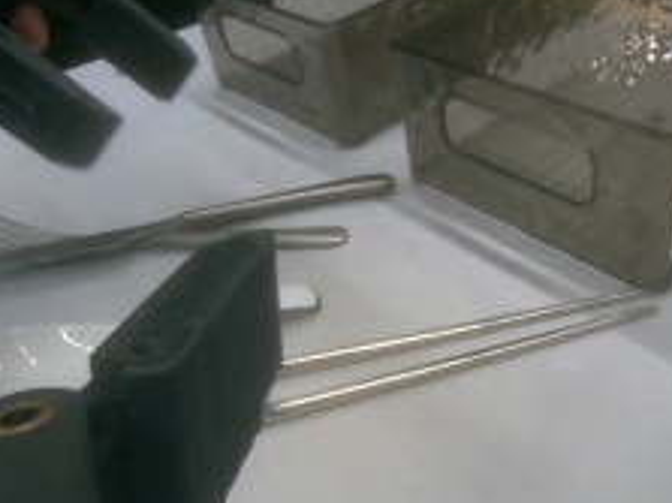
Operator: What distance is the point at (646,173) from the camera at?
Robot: 223 mm
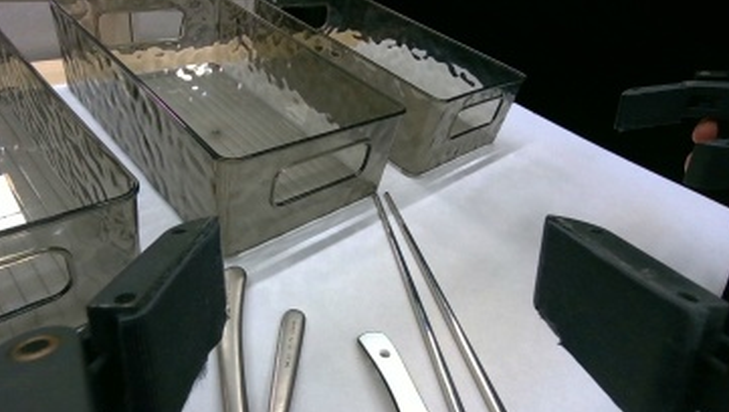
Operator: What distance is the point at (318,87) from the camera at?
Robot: 372 mm
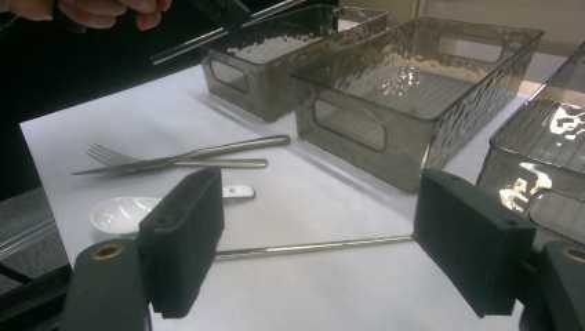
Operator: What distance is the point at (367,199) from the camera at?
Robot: 264 mm
